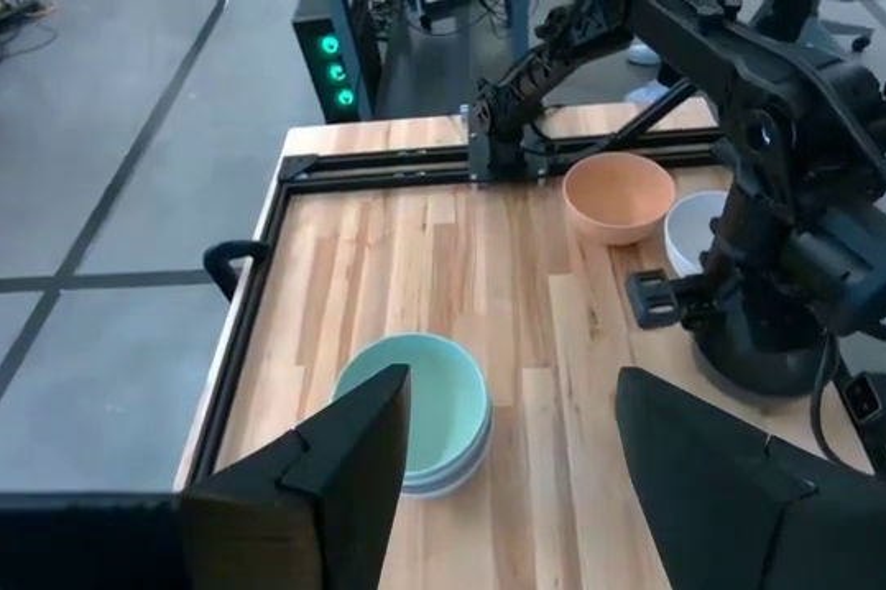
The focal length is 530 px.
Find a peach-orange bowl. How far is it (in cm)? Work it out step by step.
Location: (620, 188)
Edges: (564, 198), (674, 198)
Size in pixels = 674 - 564 = 110 px
Real size: about 15.0 cm
Depth = focal length * real size / size in pixels = 530 * 15.0 / 110 = 72.3 cm
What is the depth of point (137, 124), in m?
2.62
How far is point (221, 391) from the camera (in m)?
0.66
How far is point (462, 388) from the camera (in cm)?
52.0
